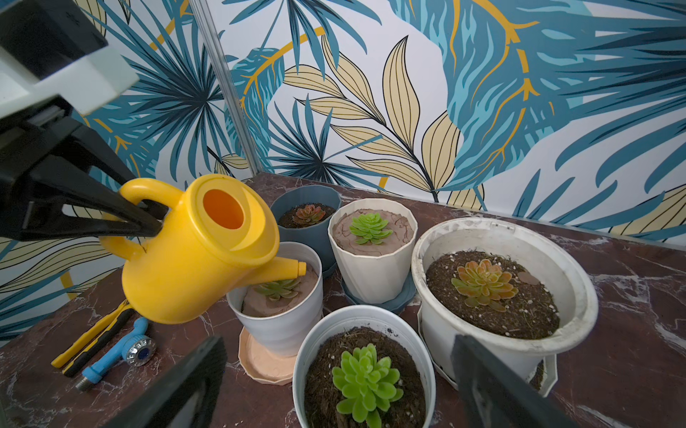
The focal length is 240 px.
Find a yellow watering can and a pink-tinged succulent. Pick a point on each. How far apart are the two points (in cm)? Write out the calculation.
Yellow watering can: at (213, 248), depth ≈ 18.8 cm
Pink-tinged succulent: at (484, 284), depth ≈ 27.6 cm
Difference across the image ≈ 27.1 cm
Depth difference = 27.6 - 18.8 = 8.8 cm
Distance = sqrt(difference across the image^2 + depth difference^2) = sqrt(27.1^2 + 8.8^2) = 28.5 cm
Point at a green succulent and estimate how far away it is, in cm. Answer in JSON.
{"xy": [365, 378], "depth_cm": 21.5}
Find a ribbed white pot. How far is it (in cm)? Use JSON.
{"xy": [489, 235], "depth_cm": 32.3}
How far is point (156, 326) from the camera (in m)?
0.440
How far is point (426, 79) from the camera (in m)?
0.508
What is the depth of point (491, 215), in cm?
53.9
